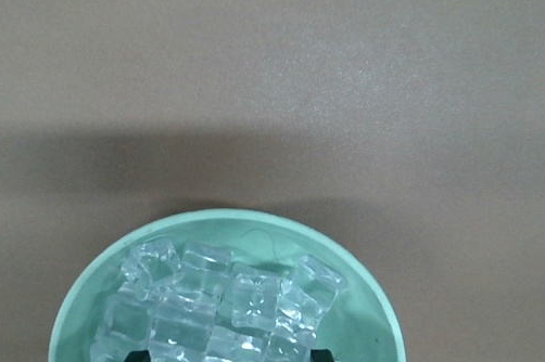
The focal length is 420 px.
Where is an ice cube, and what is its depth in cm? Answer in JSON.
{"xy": [251, 293], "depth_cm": 18.7}
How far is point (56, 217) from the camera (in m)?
0.197
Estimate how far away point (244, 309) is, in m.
0.187
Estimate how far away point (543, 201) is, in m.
0.198
